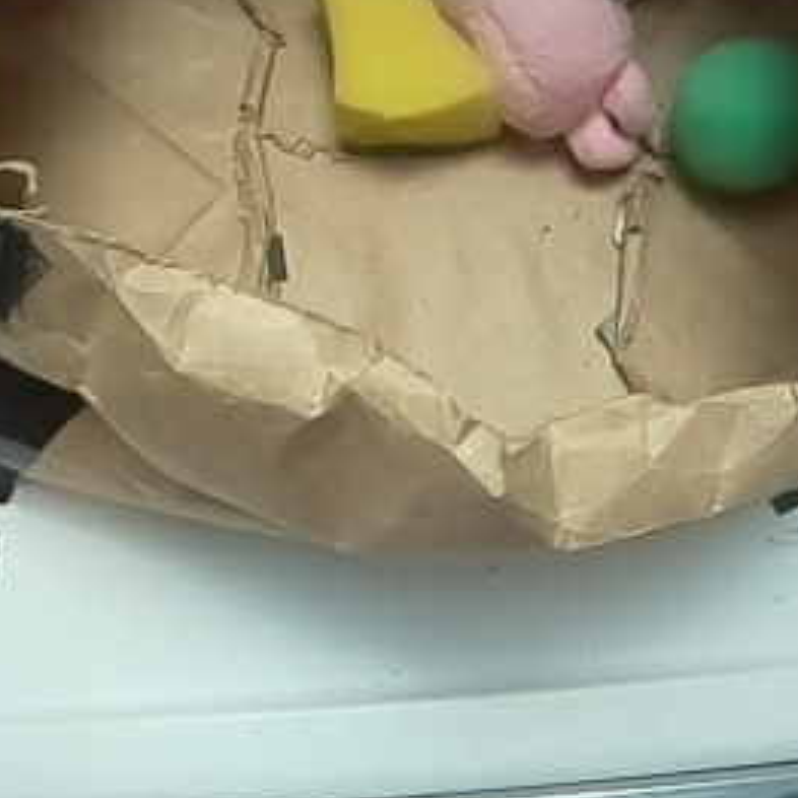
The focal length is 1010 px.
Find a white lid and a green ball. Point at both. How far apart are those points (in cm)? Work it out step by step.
White lid: pixel (391, 644), depth: about 28.2 cm
Green ball: pixel (741, 111), depth: about 26.1 cm
Difference in the image plane: about 17.0 cm
Depth difference = 28.2 - 26.1 = 2.1 cm
Straight-line distance = sqrt(difference in the image plane^2 + depth difference^2) = sqrt(17.0^2 + 2.1^2) = 17.1 cm
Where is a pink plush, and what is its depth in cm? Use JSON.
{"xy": [534, 16], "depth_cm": 26.1}
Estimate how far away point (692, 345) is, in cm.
28.4
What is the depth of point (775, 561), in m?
0.281
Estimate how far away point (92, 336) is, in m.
0.177
